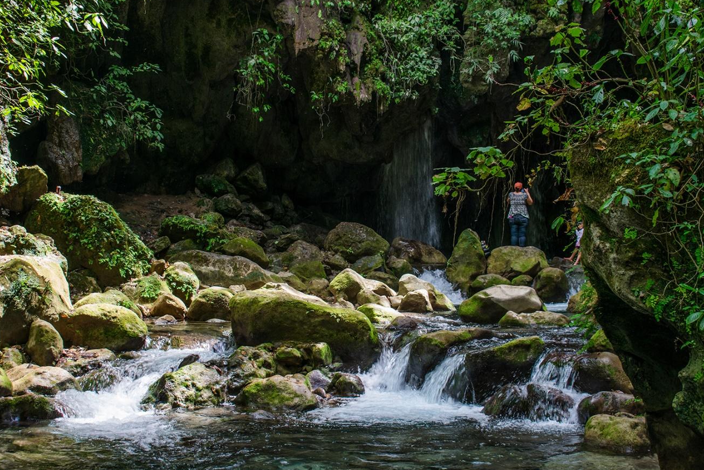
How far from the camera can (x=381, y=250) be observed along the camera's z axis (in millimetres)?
14429

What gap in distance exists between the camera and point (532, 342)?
6446 mm

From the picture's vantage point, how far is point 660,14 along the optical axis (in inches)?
115

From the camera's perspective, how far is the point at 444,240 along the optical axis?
1878 cm

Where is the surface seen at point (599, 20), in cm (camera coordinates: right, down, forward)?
(615, -533, 1385)

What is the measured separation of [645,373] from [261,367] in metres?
4.62

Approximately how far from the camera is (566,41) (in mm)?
2844

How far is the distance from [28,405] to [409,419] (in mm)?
3668

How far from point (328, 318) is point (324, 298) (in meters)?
3.82

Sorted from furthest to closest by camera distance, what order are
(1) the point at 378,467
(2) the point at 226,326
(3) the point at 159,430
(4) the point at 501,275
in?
(4) the point at 501,275 → (2) the point at 226,326 → (3) the point at 159,430 → (1) the point at 378,467

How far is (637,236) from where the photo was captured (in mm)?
2577

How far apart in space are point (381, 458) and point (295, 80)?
521 inches

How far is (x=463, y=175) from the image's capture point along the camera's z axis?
283cm

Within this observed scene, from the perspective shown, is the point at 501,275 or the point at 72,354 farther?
the point at 501,275

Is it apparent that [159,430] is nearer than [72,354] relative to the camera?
Yes

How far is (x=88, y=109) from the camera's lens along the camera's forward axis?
12640 mm

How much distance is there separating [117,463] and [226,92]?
44.1 ft

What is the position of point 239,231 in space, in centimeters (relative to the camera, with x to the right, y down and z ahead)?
(-288, -10, 1428)

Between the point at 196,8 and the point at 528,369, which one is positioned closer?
the point at 528,369

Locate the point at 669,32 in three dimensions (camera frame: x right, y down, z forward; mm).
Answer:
(1729, -1104, 3036)

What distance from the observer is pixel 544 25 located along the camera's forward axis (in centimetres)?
1418

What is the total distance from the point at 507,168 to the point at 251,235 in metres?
11.7

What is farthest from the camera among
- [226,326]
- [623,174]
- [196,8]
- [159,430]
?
[196,8]
